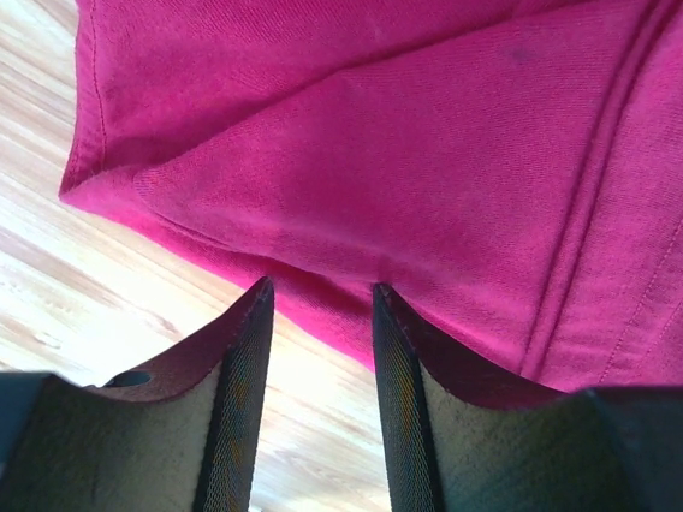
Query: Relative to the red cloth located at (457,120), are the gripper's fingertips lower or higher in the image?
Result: Lower.
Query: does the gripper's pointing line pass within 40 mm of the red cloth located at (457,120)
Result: Nope.
